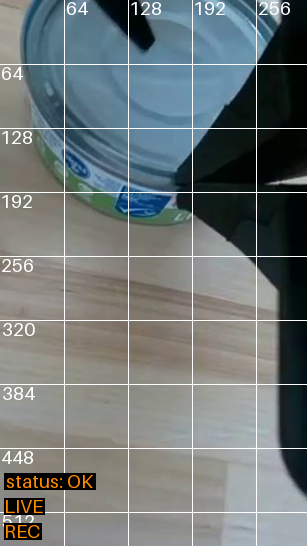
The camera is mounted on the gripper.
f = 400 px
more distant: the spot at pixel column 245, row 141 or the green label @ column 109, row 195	the green label @ column 109, row 195
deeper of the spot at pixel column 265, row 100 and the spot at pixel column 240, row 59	the spot at pixel column 240, row 59
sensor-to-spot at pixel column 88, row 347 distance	111 mm
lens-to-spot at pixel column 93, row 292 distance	114 mm
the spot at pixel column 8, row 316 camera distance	107 mm
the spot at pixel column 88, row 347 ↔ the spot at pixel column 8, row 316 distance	23 mm
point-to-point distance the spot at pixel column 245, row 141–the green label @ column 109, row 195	52 mm
